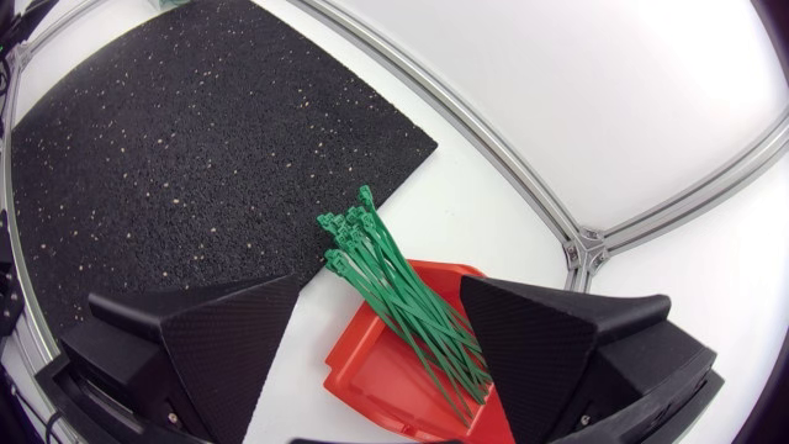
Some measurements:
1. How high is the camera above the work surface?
30.2 cm
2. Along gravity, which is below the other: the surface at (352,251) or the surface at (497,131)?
the surface at (497,131)
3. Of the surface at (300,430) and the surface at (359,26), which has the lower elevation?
the surface at (300,430)
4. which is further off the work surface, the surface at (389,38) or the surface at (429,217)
the surface at (389,38)
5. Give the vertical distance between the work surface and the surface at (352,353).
6.9 cm
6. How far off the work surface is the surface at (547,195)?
3.5 cm
